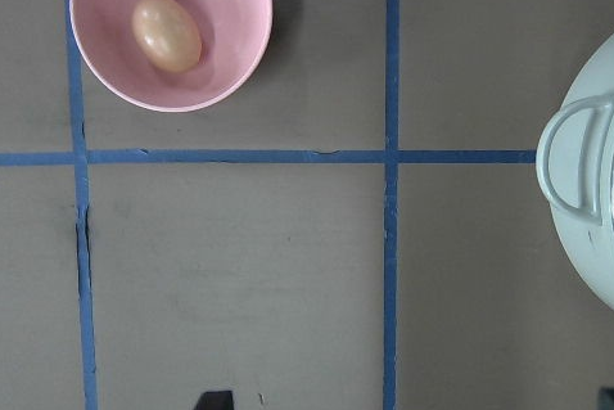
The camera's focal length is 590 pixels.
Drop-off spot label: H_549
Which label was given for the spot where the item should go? The drop-off spot is labelled H_549.
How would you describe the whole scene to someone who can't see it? A grey surface seen from above is divided into squares by blue tape-like lines. A pink bowl with a light-brown egg-shaped object inside sits at the upper left, and a pale blue-green rounded object with a looped handle is cut off by the right edge. Dark tips, probably of the gripper, peek in along the bottom.
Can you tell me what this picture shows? It shows a grey surface marked with blue lines, with a pink bowl holding an egg-shaped object and part of a pale object with a looped handle.
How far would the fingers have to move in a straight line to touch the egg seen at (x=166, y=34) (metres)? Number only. 0.337
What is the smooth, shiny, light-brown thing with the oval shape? An egg, possibly a toy one
